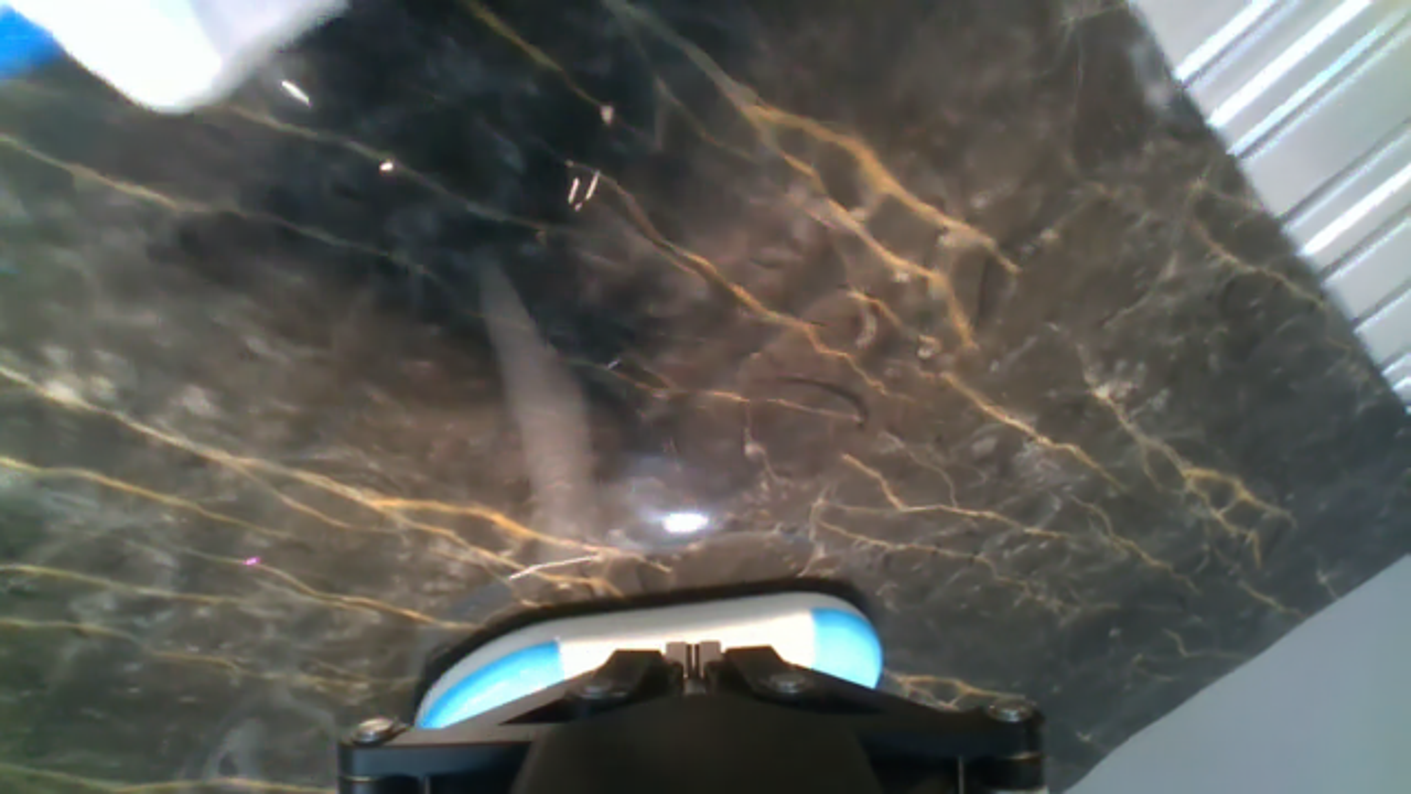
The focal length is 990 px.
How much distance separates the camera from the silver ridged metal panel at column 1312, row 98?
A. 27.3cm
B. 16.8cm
A. 27.3cm
